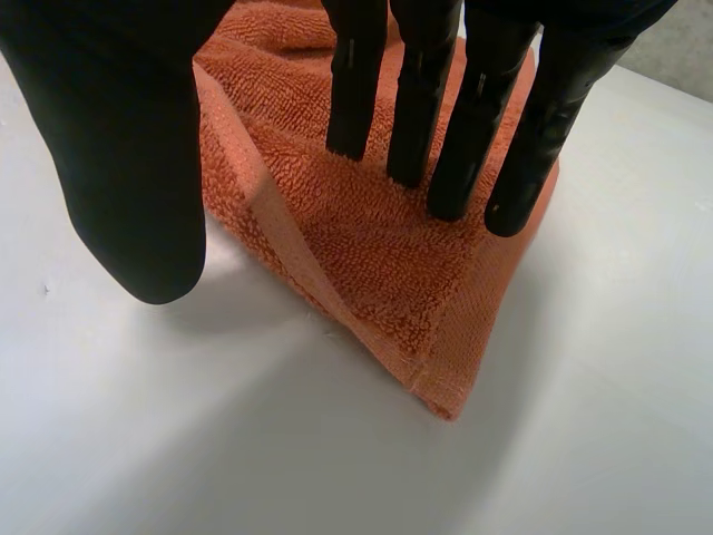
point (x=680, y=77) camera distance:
20.1 in
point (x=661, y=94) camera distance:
18.5 in
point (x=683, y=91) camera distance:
20.0 in
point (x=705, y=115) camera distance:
17.1 in
